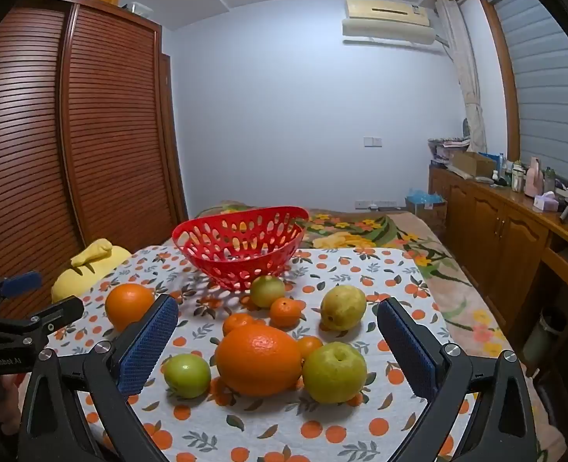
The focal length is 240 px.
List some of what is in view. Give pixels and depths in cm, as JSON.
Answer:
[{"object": "yellow-green apple-like fruit", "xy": [335, 373], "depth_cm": 17.6}, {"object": "red perforated basket", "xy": [241, 242], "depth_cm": 52.4}, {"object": "small green fruit", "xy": [187, 375], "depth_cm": 19.4}]

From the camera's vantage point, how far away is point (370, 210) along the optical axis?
2.258 metres

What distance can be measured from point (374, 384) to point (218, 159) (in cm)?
239.2

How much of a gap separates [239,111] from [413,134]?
1.688 m

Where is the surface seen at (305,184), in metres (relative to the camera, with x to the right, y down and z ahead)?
(0.213, -0.444, 2.279)

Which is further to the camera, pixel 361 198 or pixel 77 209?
pixel 361 198

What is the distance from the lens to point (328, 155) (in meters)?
2.131

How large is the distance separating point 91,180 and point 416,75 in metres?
2.586

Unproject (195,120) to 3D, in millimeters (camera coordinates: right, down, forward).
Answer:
(-897, -1129, 2149)

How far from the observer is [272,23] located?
64.86 inches

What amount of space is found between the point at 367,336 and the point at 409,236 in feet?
3.377

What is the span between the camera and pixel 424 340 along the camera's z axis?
7.3cm

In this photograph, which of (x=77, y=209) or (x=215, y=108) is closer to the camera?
(x=77, y=209)

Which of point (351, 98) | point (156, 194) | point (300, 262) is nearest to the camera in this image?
point (300, 262)

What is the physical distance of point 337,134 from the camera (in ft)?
6.686

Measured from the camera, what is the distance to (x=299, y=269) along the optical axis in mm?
457

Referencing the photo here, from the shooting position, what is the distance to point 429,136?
1.868m

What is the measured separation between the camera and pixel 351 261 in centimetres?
46.5
